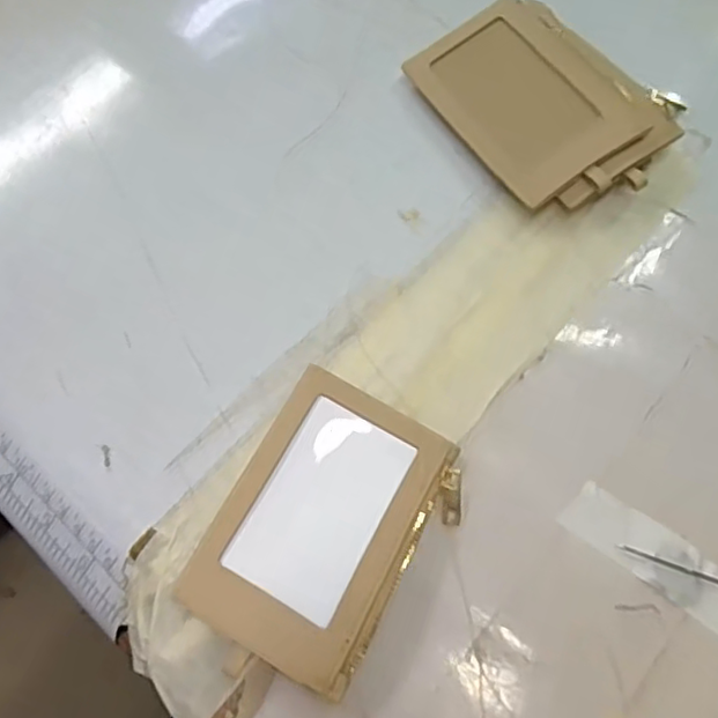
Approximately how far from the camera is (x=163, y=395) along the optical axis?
309 mm

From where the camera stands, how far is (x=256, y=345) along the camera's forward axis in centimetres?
32.0

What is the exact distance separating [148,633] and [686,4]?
446mm

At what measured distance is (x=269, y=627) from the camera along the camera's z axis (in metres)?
0.274

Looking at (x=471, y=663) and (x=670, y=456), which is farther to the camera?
(x=670, y=456)

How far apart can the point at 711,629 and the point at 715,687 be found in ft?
0.066

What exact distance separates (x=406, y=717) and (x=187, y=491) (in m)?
0.119

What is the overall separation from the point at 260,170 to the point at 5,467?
186mm

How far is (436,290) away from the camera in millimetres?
337

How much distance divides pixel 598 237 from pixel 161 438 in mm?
232

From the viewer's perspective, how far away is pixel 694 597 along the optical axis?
0.301 metres

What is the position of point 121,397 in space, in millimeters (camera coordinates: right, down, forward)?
(-106, 17, 309)

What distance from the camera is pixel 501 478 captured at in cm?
31.2

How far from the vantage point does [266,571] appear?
0.919 ft

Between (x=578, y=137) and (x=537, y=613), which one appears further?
(x=578, y=137)

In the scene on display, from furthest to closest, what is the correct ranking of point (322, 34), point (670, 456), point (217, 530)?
1. point (322, 34)
2. point (670, 456)
3. point (217, 530)

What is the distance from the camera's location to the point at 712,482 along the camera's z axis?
318 mm

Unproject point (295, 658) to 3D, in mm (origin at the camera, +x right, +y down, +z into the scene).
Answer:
(-24, 110, 271)

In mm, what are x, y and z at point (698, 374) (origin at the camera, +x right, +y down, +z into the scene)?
(153, 6, 333)

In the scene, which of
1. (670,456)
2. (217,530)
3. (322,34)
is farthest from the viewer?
(322,34)

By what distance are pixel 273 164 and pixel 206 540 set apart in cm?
18.8

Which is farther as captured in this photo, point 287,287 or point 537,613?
point 287,287

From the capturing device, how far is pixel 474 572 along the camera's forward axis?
0.982ft
